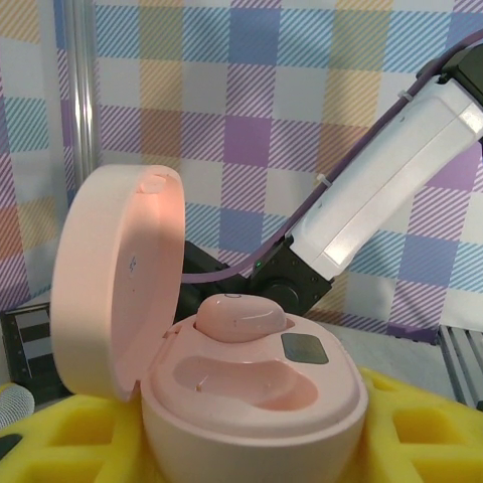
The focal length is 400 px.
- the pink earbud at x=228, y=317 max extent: 20 millimetres
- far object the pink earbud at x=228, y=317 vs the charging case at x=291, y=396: The pink earbud
